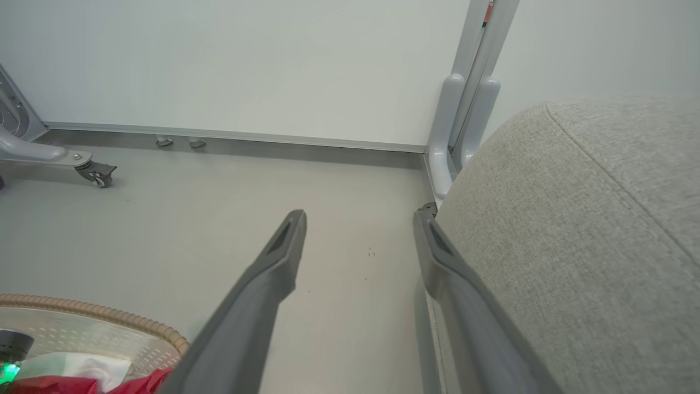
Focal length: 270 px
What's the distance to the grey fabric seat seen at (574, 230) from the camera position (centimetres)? Approximately 13.9 cm.
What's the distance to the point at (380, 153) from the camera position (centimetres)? Approximately 70.4 cm.
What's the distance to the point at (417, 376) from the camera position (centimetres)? Approximately 34.6 cm.
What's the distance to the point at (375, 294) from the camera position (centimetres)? Approximately 42.6 cm.
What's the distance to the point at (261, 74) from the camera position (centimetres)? Approximately 52.1 cm.
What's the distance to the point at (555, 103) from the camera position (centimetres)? Approximately 20.7 cm.
